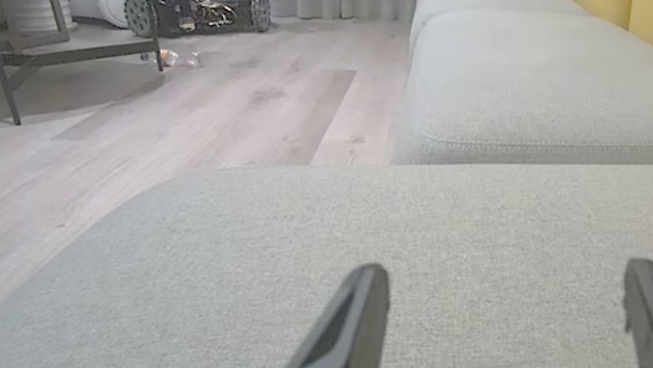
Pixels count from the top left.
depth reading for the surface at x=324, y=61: 2.81 m
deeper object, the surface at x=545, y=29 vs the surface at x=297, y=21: the surface at x=297, y=21
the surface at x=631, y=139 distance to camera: 0.73 m
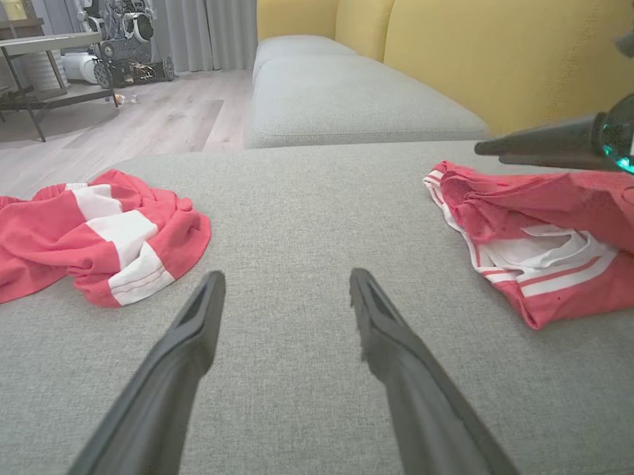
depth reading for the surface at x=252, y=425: 0.18 m
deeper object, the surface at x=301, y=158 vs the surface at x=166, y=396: the surface at x=301, y=158
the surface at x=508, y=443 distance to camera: 0.19 m
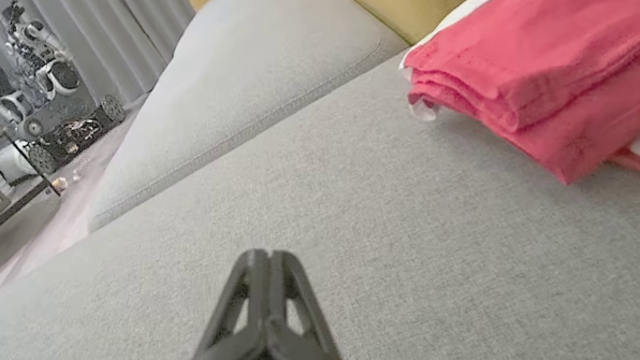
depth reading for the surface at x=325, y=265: 0.29 m
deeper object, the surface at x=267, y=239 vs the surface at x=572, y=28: the surface at x=267, y=239
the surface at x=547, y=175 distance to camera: 0.27 m
